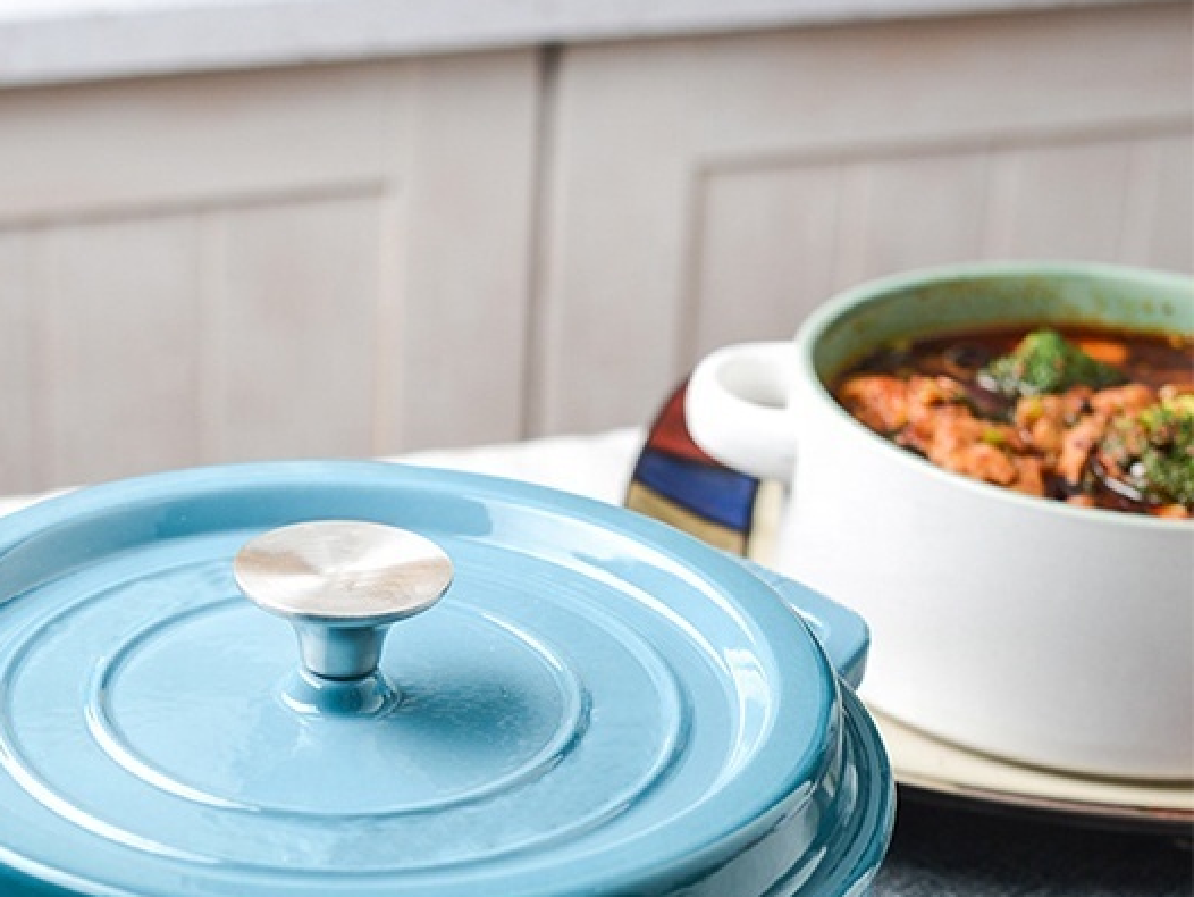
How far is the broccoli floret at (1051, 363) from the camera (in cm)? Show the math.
Edges: (980, 370), (1127, 355)
Physical size ≈ 4.1 cm
Size in the image = √((1127 - 980)² + (370 - 355)²) = 148 px
Focal length ≈ 4480 px
Distance = focal length · physical size / size in the image = 4480 · 4.1 / 148 = 124.1 cm
